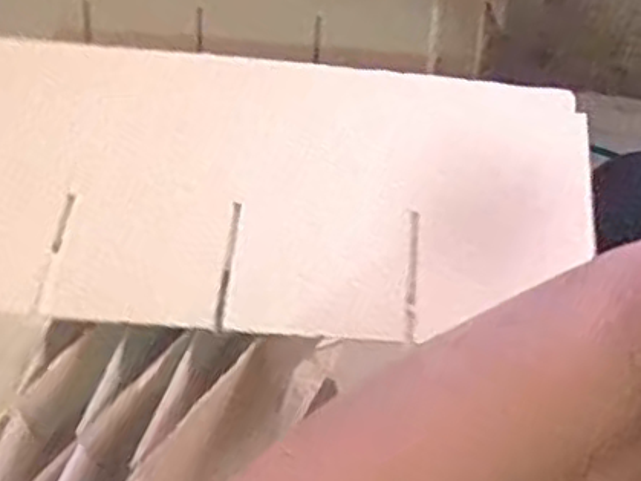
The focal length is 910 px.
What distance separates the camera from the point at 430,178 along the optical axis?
45.0 centimetres

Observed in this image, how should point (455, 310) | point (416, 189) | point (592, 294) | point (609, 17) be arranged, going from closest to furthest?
point (592, 294) < point (455, 310) < point (416, 189) < point (609, 17)

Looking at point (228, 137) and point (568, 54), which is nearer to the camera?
point (228, 137)

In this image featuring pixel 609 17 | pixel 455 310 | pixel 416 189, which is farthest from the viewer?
pixel 609 17

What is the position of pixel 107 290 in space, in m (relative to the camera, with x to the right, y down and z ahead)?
(-0.099, 0.023, 0.416)

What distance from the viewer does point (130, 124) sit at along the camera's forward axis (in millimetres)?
467

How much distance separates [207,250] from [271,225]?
0.033 metres

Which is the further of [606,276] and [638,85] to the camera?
[638,85]

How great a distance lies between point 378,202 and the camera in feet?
1.460

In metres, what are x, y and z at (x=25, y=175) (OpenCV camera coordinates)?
(-0.151, -0.033, 0.458)

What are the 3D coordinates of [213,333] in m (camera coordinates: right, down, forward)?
(-0.048, 0.041, 0.402)

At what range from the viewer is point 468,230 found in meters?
0.428

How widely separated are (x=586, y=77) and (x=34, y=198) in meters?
0.802

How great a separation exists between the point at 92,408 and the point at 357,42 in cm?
34.9

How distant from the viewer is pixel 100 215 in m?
0.440

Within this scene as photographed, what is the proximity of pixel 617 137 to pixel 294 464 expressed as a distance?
885mm

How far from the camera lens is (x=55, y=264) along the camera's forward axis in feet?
1.395

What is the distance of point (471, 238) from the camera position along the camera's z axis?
0.426 m

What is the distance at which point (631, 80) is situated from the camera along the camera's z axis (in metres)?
1.083

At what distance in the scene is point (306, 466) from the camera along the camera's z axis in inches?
10.89

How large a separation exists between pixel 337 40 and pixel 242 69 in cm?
16.9

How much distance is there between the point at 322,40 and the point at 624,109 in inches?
22.06

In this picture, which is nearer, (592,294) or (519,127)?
(592,294)
